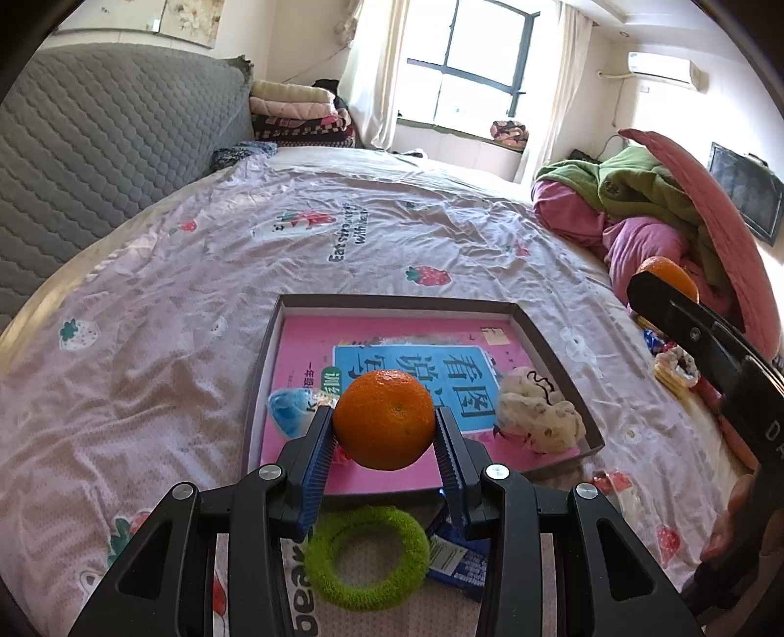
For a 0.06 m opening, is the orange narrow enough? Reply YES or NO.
YES
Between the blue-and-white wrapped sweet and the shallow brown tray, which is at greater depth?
shallow brown tray
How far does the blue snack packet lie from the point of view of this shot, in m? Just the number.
0.147
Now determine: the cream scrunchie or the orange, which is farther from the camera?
cream scrunchie
